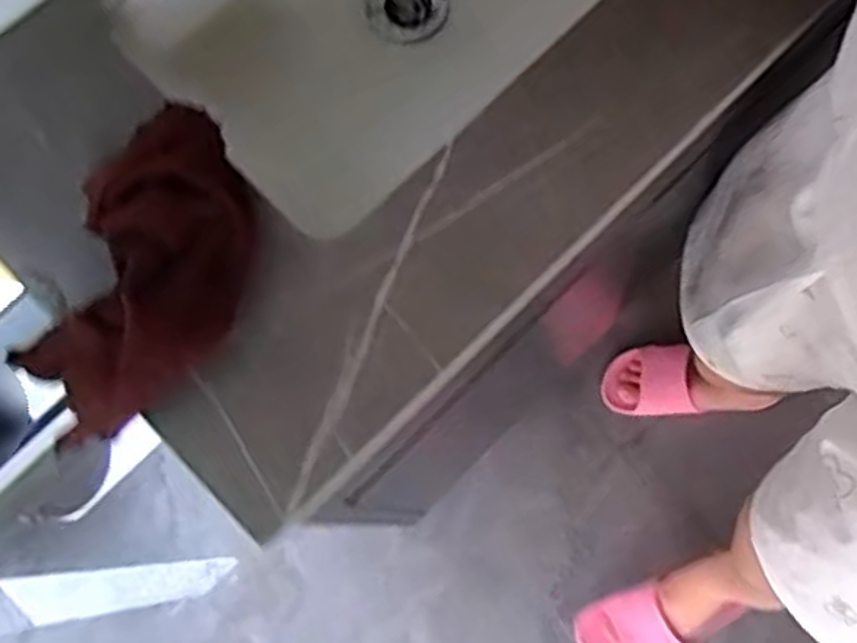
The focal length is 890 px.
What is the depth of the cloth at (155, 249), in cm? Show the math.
Edges: (211, 120), (66, 447)
Physical size ≈ 18.0 cm
Size in pixels = sqrt((211 - 66)^2 + (447 - 120)^2) = 358 px
Distance from the camera = focal length * physical size / size in pixels = 890 * 18.0 / 358 = 44.7 cm
